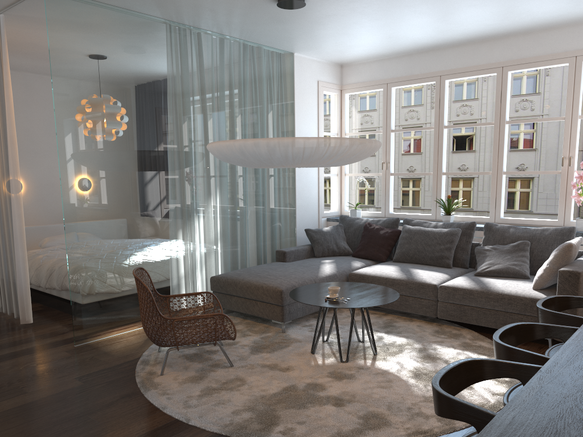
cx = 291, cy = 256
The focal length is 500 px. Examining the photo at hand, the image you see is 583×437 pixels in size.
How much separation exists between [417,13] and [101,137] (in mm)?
2969

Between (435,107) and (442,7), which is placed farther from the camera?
(435,107)

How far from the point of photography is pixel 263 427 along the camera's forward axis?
9.15 ft

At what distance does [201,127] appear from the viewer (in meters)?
4.97

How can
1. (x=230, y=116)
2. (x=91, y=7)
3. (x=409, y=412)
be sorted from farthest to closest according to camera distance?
(x=230, y=116) > (x=91, y=7) > (x=409, y=412)

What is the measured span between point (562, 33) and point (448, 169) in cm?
5965

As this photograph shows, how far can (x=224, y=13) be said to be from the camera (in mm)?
4408

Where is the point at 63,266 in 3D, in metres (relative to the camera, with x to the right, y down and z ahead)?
(-2.29, 0.10, 5.05)

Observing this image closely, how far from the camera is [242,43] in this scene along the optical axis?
526 centimetres

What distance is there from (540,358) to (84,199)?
11.6ft

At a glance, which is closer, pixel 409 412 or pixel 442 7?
pixel 409 412

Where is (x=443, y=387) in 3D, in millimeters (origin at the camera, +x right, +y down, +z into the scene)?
(544, 470, 1805)

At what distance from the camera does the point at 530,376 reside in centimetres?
189

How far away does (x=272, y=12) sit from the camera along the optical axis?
14.5ft

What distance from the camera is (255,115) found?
217 inches

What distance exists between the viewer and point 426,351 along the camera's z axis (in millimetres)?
3912

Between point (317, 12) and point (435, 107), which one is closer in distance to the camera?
point (317, 12)

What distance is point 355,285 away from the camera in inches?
164

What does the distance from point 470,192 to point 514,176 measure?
5.24 meters

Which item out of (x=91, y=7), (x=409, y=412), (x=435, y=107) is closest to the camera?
(x=409, y=412)

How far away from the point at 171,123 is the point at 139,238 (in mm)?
1120

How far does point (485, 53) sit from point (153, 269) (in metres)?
4.14

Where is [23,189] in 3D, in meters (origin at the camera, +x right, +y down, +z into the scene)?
(-3.66, -0.91, 6.87)
